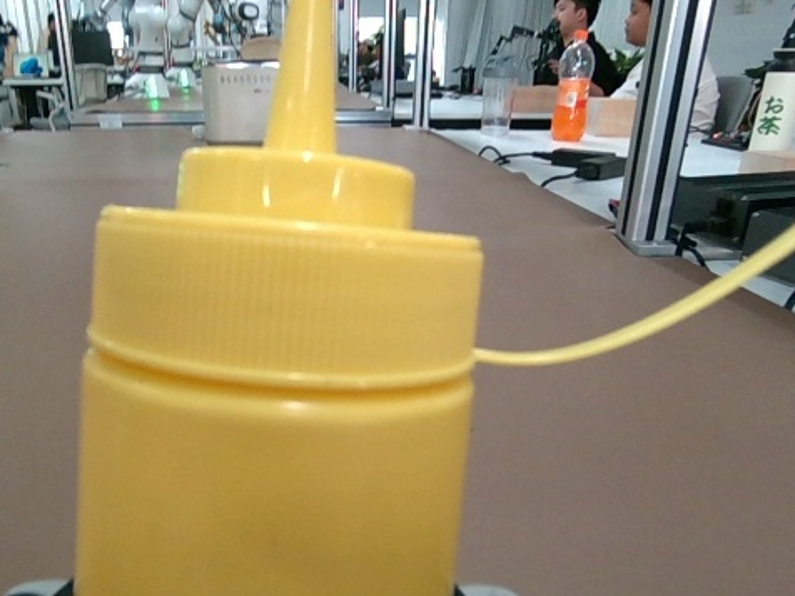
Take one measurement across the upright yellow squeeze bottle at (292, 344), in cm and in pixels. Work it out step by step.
True size ≈ 5.6 cm
Edge pixels: (87, 329), (473, 359)
Size in pixels = sqrt((473 - 87)^2 + (359 - 329)^2) = 387 px
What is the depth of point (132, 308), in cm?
8.6
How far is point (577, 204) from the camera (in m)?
0.894
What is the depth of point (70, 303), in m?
0.535
